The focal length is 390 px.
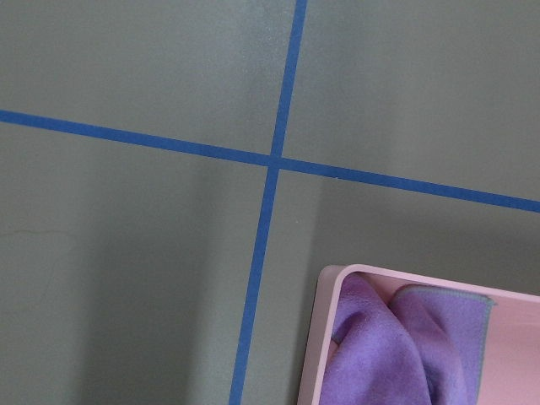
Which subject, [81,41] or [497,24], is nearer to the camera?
[81,41]

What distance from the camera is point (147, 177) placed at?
33.6cm

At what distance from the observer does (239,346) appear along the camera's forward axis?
332mm

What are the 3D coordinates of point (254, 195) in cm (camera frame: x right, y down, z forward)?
(-1.5, -0.5, 34.0)

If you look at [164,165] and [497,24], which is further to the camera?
[497,24]

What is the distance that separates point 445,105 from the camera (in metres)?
0.355

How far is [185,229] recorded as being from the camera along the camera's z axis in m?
0.335

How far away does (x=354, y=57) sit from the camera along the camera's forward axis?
1.156 feet

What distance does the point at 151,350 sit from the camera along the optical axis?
1.076 ft

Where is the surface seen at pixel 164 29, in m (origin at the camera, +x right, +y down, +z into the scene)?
(-0.094, -0.152, 0.344)

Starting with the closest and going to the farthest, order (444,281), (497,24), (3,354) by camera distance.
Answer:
(444,281) < (3,354) < (497,24)

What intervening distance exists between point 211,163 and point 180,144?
31mm

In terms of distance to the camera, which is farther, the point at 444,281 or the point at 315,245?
the point at 315,245

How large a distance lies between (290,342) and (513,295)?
17.4 centimetres

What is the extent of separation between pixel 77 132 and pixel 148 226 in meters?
0.101

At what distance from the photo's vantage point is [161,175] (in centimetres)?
33.7

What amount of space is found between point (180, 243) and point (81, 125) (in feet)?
0.435

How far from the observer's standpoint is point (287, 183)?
1.122ft

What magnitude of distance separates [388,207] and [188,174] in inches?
7.01

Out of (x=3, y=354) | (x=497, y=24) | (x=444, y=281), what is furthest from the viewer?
(x=497, y=24)

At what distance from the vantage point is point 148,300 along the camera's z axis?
13.00 inches

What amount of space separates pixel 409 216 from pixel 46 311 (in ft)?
1.053

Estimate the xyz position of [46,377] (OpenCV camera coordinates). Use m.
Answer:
(-0.186, 0.147, 0.322)
